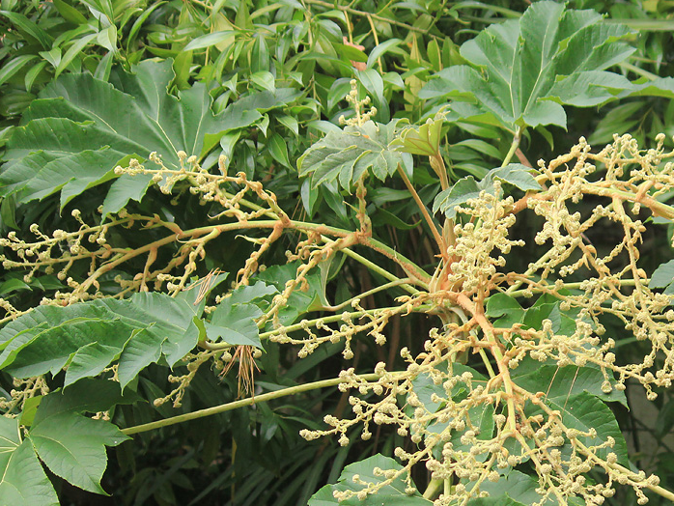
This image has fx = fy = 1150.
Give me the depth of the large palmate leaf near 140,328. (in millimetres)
about 1190 mm
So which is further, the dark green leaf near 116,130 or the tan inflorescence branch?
the dark green leaf
